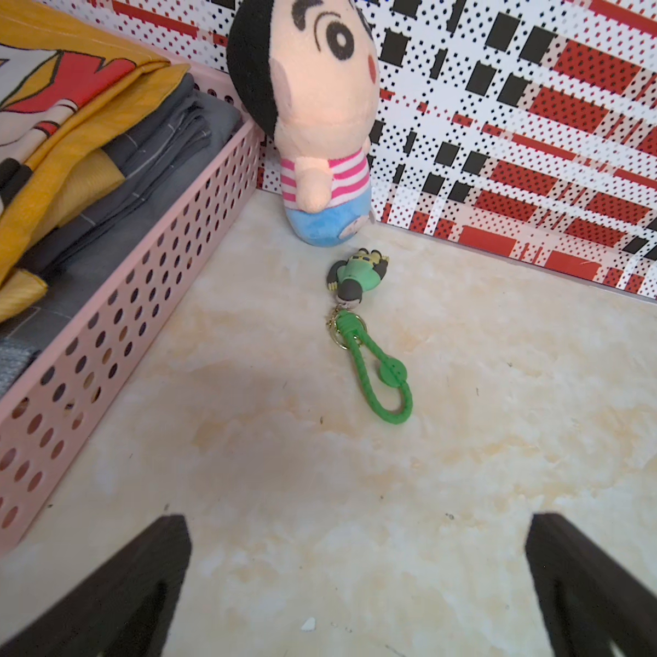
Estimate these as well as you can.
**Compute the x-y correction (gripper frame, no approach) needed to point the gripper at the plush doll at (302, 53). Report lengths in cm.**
It's 3.3 centimetres to the left and 12.4 centimetres up.

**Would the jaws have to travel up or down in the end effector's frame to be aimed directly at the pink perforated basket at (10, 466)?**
You'd move down.

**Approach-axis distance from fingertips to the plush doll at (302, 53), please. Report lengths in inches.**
Around 8.0 inches to go.

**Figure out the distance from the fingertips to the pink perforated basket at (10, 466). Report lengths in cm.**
I'd put it at 15.3 centimetres.

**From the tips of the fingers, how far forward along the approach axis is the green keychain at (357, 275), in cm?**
23.0 centimetres or so.

